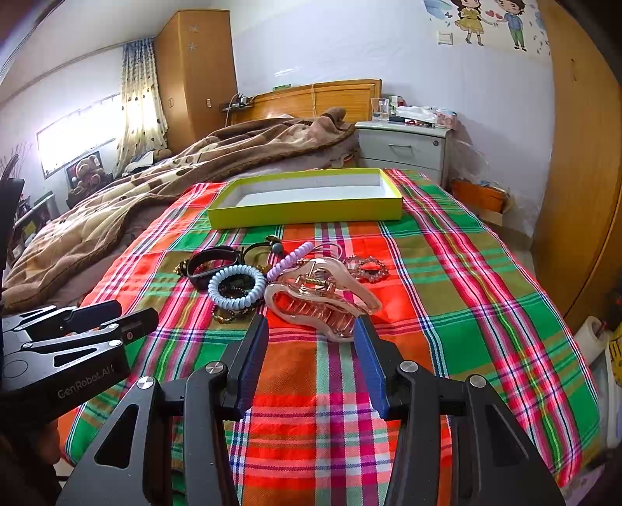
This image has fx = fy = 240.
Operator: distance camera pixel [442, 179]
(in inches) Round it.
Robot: Approximately 34 in.
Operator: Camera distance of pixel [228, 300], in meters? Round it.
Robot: Roughly 0.20 m from the viewpoint.
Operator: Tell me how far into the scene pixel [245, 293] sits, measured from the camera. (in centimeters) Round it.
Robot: I'd estimate 21 cm.
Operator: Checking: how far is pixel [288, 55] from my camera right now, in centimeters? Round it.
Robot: Close to 137 cm.
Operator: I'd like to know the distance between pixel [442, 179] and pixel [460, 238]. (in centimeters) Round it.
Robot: ~78 cm
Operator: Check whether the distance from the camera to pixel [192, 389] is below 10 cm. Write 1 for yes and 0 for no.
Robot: 1
